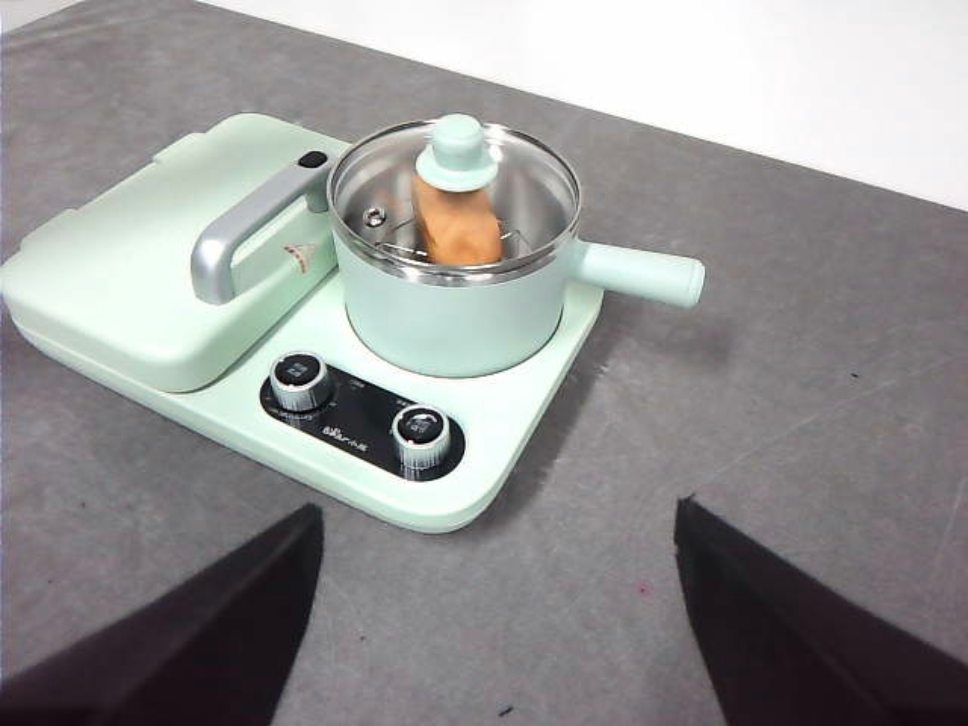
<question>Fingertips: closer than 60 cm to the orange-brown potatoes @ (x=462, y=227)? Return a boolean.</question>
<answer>true</answer>
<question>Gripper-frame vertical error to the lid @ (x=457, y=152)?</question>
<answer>4.2 cm up</answer>
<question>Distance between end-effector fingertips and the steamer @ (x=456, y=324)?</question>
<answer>28.1 cm</answer>
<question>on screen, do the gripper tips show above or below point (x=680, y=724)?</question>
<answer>above</answer>
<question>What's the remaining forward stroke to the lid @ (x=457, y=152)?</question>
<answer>30.3 cm</answer>
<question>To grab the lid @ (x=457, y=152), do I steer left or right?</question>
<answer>left</answer>
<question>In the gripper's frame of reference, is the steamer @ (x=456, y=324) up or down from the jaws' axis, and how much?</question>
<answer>5.2 cm down</answer>
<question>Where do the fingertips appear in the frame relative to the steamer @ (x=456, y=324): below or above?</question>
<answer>below</answer>
